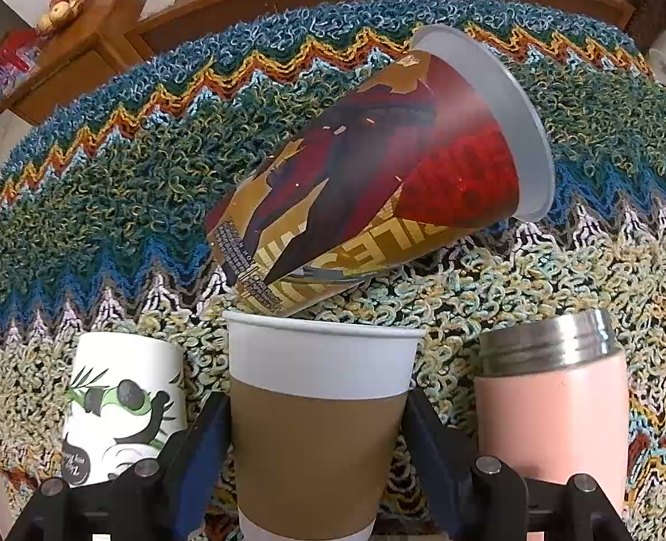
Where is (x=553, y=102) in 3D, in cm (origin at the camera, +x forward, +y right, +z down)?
(17.2, 14.2, -11.3)

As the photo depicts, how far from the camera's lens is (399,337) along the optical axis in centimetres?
9.2

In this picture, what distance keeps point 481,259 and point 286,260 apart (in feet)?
0.317

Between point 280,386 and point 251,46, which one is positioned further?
point 251,46

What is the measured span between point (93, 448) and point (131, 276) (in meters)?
0.110

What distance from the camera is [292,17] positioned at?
216mm

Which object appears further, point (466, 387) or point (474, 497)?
point (466, 387)

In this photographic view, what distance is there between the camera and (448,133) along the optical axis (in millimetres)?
96

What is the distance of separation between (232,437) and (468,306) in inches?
4.52

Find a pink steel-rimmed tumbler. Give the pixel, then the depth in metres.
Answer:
(549, 416), 0.086 metres

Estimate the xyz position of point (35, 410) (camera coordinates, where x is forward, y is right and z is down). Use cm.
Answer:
(16.7, -21.7, 9.5)

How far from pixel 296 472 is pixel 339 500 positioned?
0.056ft

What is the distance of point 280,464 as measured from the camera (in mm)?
88

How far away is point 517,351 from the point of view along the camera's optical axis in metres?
0.100

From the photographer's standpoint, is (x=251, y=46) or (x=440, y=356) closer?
(x=440, y=356)

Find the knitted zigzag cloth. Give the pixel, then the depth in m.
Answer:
(99,202), 0.192 m

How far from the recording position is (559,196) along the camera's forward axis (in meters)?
0.160

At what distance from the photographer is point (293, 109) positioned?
187 millimetres

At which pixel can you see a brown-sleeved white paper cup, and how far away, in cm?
(318, 438), 8.7 cm

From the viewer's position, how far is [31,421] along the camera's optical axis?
0.543ft
